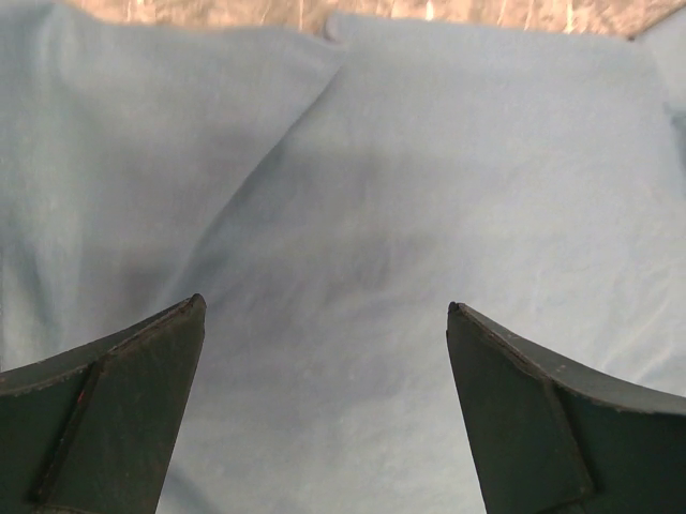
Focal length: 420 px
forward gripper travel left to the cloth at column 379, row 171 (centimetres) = 8
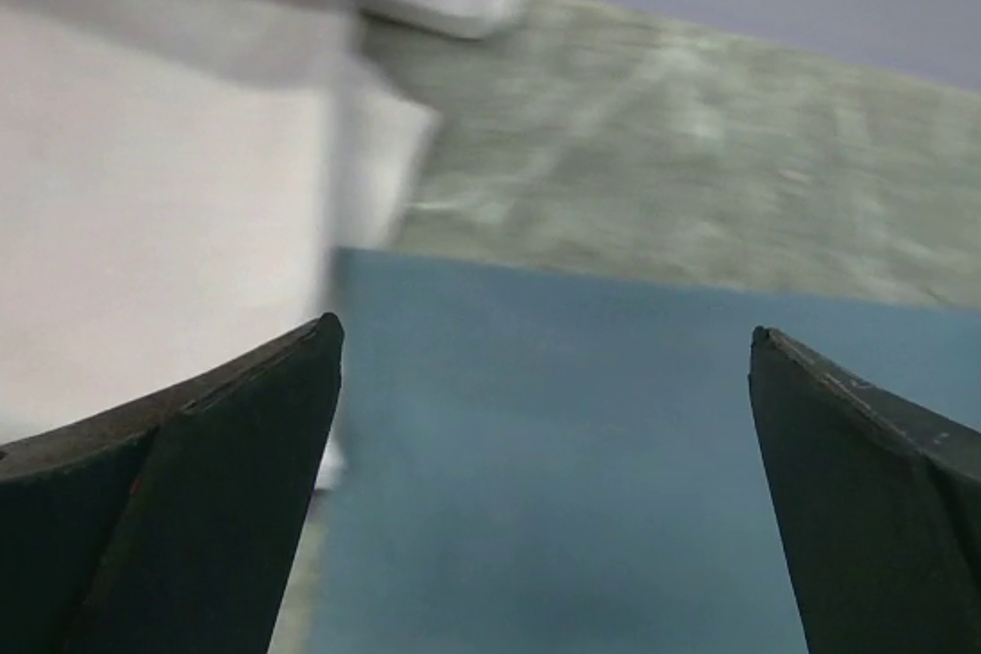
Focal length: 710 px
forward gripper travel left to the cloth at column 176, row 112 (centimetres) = 14
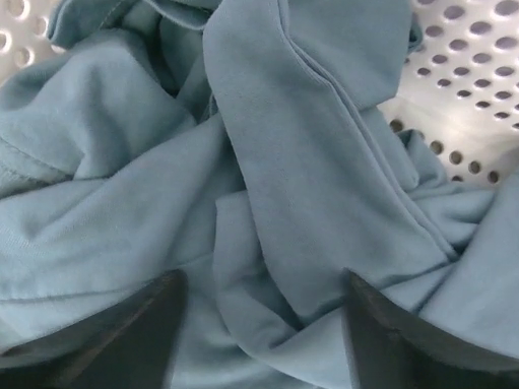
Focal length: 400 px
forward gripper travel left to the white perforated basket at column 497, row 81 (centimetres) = 8
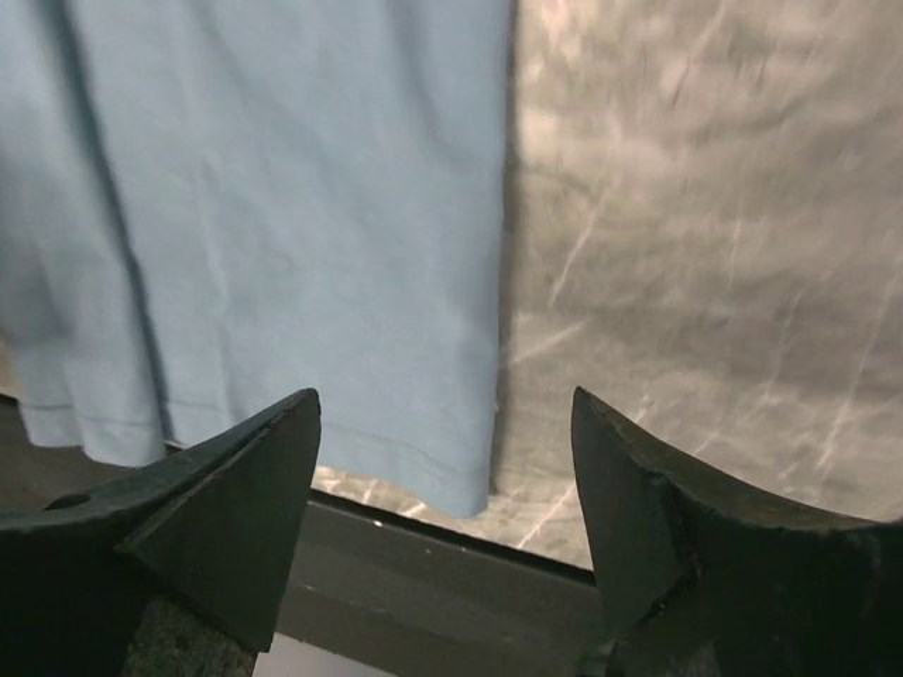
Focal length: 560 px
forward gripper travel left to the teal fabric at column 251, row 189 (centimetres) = 9
